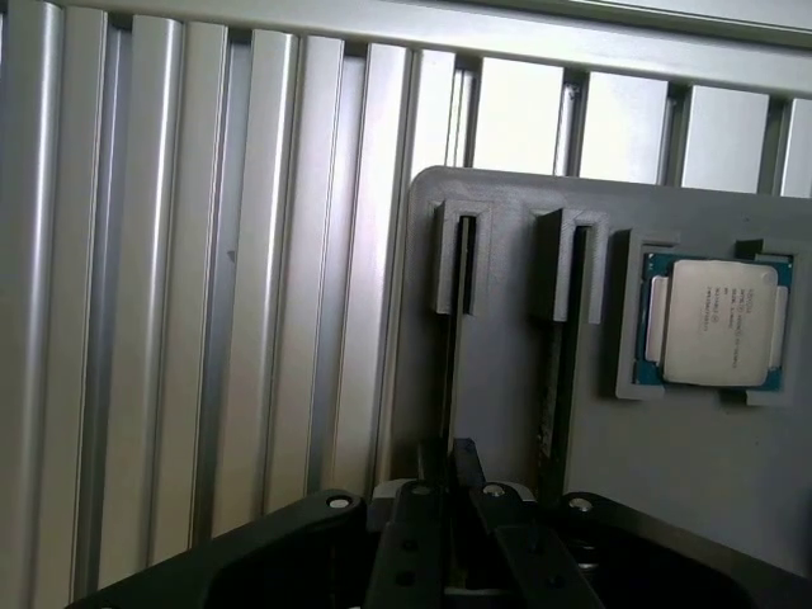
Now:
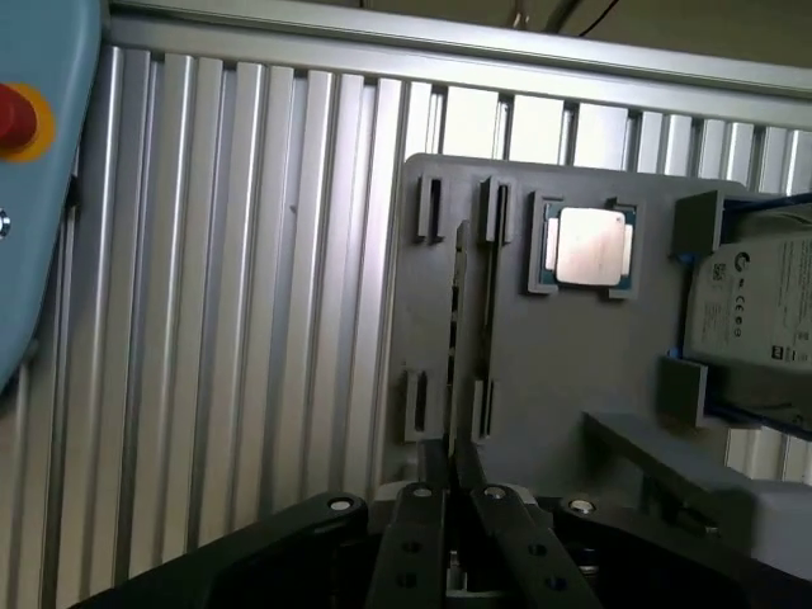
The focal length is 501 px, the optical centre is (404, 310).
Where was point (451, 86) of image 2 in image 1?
[487, 58]
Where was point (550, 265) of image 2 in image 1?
[652, 355]
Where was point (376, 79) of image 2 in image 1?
[364, 45]
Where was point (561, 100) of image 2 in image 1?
[664, 81]
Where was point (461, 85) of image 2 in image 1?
[504, 56]
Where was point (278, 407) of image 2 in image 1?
hidden
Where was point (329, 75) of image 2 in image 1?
[287, 37]
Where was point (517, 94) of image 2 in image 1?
[594, 71]
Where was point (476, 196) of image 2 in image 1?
[529, 237]
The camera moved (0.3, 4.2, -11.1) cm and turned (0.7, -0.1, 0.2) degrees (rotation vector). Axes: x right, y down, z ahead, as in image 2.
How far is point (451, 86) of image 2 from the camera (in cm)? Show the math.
Match in image 1: (487, 58)
Lens distortion: small
Corrected for the turn = (487, 58) rotated by (-0.7, 0.1, -0.2) degrees = (487, 65)
Shift in x = 487 - 451 = 36 px
Pixels from centre = 487 - 404 = 83 px
Depth = (focal length * move right - pixels from centre * move ahead) / shift = (501 * 0.3 - 83 * (-11.1)) / 36 = (150.3 - (-921.3)) / 36 = 1071.6 / 36 = 29.8 cm
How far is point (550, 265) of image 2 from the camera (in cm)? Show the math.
Match in image 1: (652, 355)
Lens distortion: small
Corrected for the turn = (652, 355) rotated by (-0.7, 0.1, -0.2) degrees = (654, 360)
Shift in x = 654 - 550 = 104 px
Pixels from centre = 654 - 404 = 250 px
Depth = (focal length * move right - pixels from centre * move ahead) / shift = (501 * 0.3 - 250 * (-11.1)) / 104 = (150.3 - (-2775)) / 104 = 2925.3 / 104 = 28.1 cm
